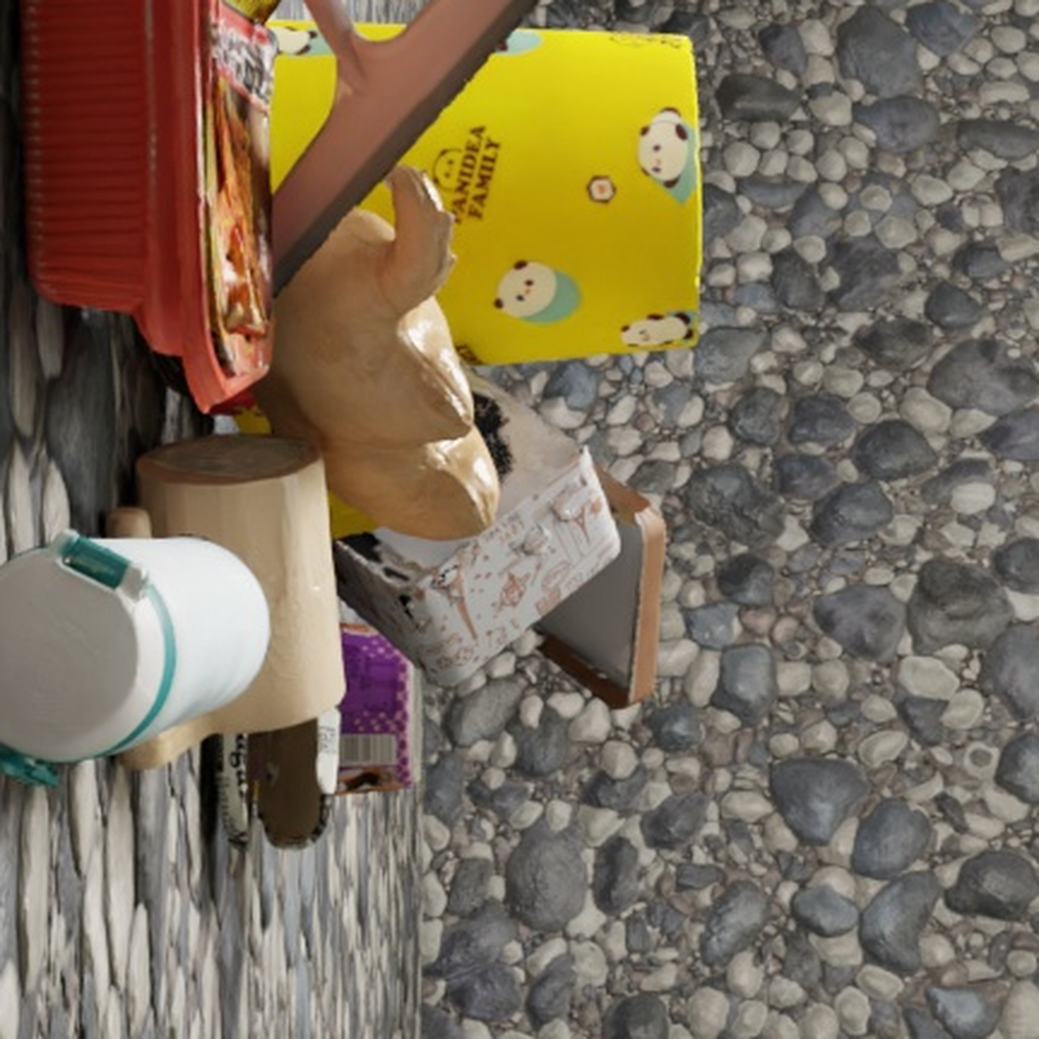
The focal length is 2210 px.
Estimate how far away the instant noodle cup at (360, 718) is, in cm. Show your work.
Endpoints: (352, 615), (352, 792)
Actual size ≈ 9.7 cm
Size in pixels = 792 - 615 = 177 px
Distance from the camera = focal length × actual size / size in pixels = 2210 × 9.7 / 177 = 121.1 cm
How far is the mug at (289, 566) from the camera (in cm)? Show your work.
Endpoints: (232, 434), (232, 735)
Actual size ≈ 12.2 cm
Size in pixels = 735 - 434 = 301 px
Distance from the camera = focal length × actual size / size in pixels = 2210 × 12.2 / 301 = 89.6 cm
